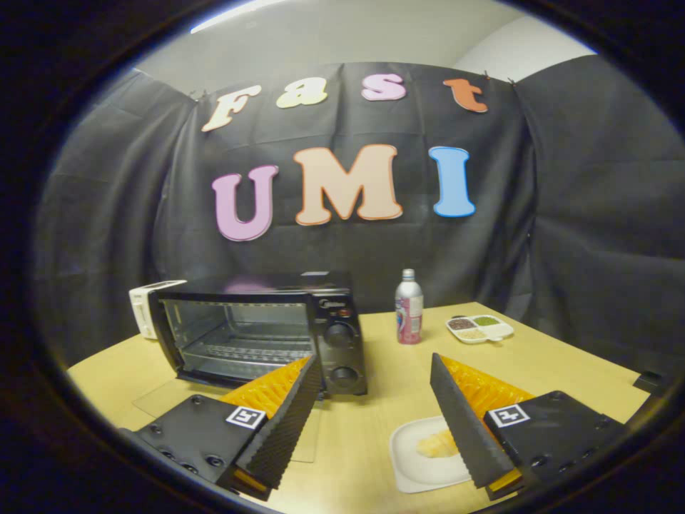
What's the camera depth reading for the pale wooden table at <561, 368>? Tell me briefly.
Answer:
The camera is 0.229 m from the pale wooden table at <561, 368>.
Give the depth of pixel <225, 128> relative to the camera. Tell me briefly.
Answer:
Estimated at 0.796 m.
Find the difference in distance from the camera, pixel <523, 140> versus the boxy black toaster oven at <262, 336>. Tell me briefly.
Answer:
Depth difference is 0.176 m.
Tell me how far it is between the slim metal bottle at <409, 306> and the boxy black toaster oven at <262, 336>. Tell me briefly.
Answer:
I get 0.338 m.
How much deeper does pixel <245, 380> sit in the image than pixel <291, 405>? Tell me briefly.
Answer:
It's 0.221 m farther away.
